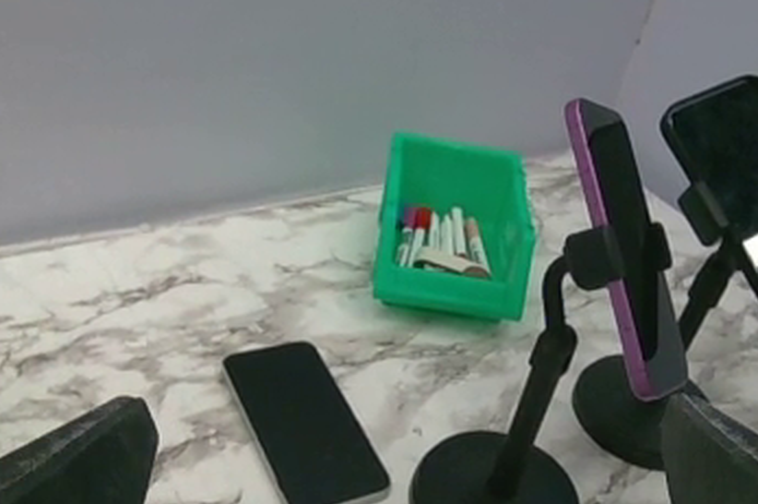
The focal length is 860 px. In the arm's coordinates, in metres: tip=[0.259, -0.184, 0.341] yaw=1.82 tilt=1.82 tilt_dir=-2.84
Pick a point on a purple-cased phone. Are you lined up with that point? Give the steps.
Purple-cased phone: at (628, 241)
Where the gripper would land if it went straight down: below the image
Offset right in the image ≈ 0.114 m
Offset up in the image ≈ 0.241 m
Image right, in the arm's axes = (cos(yaw), sin(yaw)) = (cos(1.82), sin(1.82)) = (-0.247, 0.969)
Image up, in the arm's axes = (-sin(yaw), cos(yaw)) = (-0.969, -0.247)
Move = offset right * image right + offset up * image up = 0.114 * (-0.247, 0.969) + 0.241 * (-0.969, -0.247) = (-0.262, 0.051) m
Target = tip + move = (0.259, -0.184) + (-0.262, 0.051) = (-0.003, -0.133) m
Length of the move = sqrt((-0.262)^2 + 0.051^2) = 0.267 m
Lined up (within 0.02 m)? 0.267 >= 0.02, so no
